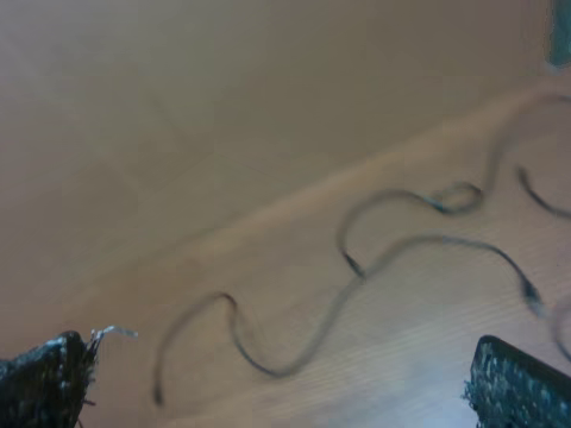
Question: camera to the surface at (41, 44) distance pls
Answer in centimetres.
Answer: 56 cm

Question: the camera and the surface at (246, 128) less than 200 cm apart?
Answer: yes

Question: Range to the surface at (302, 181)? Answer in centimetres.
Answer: 80 cm

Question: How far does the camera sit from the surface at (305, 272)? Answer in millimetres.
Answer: 655 mm

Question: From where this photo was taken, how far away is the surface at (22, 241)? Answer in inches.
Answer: 31 in

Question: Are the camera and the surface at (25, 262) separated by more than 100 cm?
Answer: no

